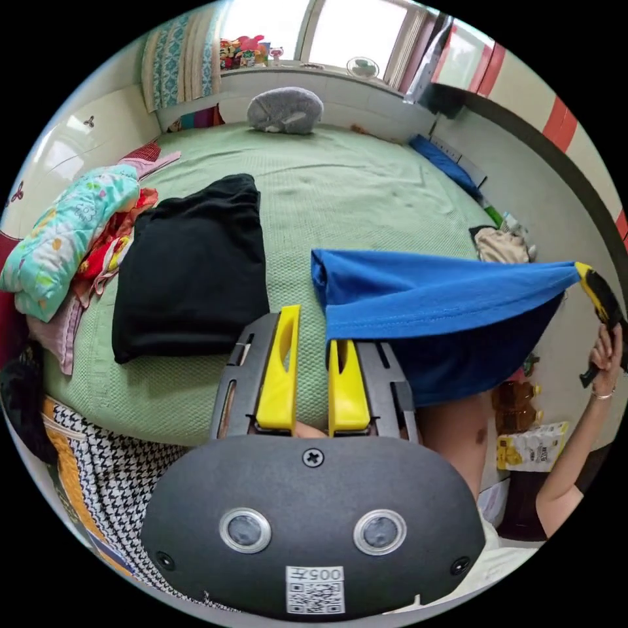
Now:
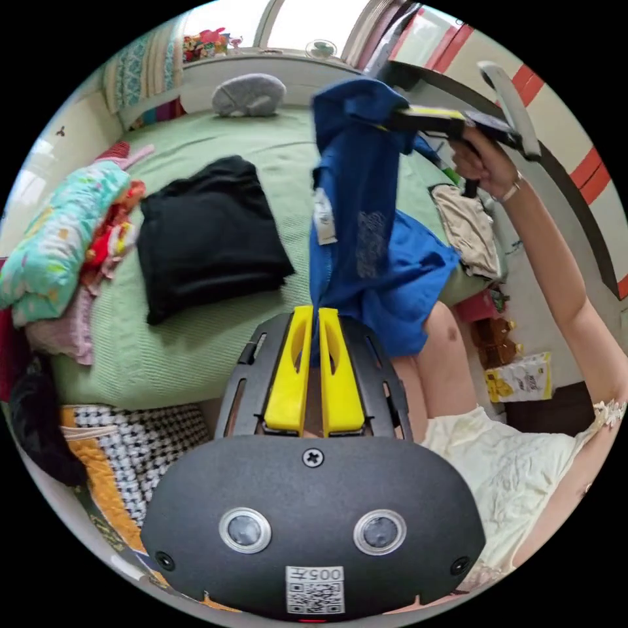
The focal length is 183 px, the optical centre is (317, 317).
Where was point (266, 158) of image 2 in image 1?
[285, 179]
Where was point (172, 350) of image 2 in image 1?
[135, 392]
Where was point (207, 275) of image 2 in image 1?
[165, 327]
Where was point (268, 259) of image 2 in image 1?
[240, 318]
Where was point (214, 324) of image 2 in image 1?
[176, 379]
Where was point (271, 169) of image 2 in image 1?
[286, 193]
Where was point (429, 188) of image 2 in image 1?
[471, 231]
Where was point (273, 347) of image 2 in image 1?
moved
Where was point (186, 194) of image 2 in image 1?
[175, 218]
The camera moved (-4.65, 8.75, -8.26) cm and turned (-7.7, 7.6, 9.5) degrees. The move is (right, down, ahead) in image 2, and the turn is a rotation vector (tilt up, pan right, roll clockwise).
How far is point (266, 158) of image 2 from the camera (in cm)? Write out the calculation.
In image 1: (285, 179)
Lens distortion: too large to triangulate
Depth by eye ≈ 42.2 cm
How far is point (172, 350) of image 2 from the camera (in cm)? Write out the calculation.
In image 1: (135, 392)
Lens distortion: too large to triangulate
Depth by eye ≈ 24.9 cm
